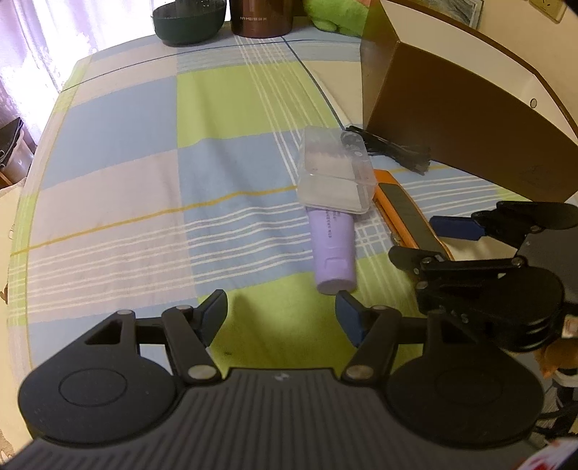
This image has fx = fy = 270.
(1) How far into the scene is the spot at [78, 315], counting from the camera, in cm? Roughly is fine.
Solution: Approximately 16 centimeters.
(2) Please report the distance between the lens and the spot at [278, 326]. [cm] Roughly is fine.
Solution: Approximately 18 centimeters.
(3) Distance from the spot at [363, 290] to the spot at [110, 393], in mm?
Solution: Approximately 181 millimeters.
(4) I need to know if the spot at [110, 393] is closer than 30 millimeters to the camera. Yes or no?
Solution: No.
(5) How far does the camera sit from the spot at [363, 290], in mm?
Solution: Approximately 194 millimeters.
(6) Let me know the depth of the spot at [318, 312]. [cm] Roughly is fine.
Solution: Approximately 18 centimeters.
